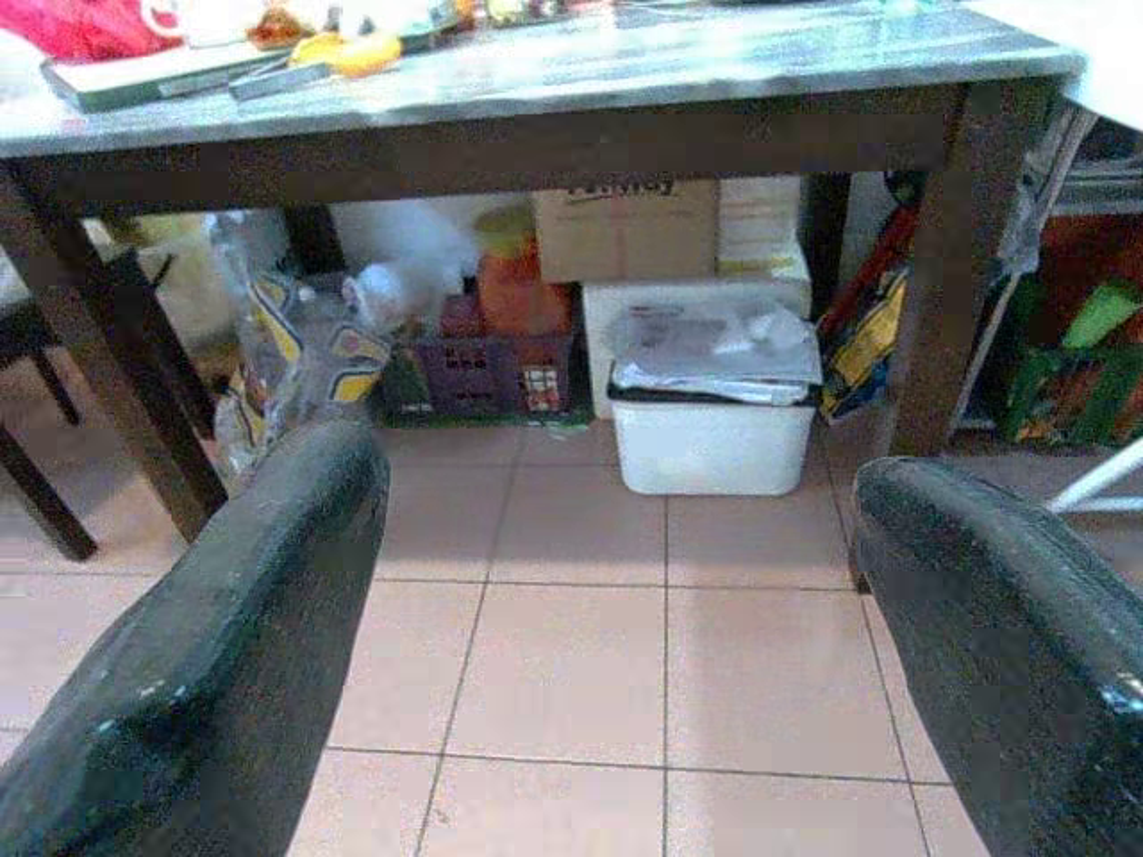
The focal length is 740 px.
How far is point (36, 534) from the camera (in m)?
1.275
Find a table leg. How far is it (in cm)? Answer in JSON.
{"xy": [49, 249], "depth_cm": 80.8}
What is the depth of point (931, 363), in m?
0.779
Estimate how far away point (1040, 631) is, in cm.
6.6
